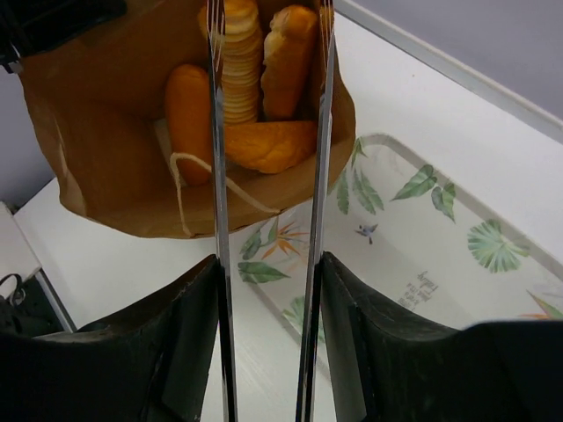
1. what depth is the spot at column 393, row 104 at
Round it. Say it as you would aloud.
Fifty-four centimetres
2. What distance separates the spot at column 407, row 175 from the camera? Round it. Say it as you would aloud.
Fifty centimetres
3. How much distance separates the camera from the spot at column 164, row 344? Round it. Say it as you would aloud.
Eight centimetres
4. Quick one: how much further out is the spot at column 68, row 261 than the spot at column 408, row 185? Round it. Say it as you would aloud.
Nine centimetres
5. Tell me the distance from the viewpoint to the spot at column 185, row 338. Round it. Say it as you would aloud.
Nine centimetres
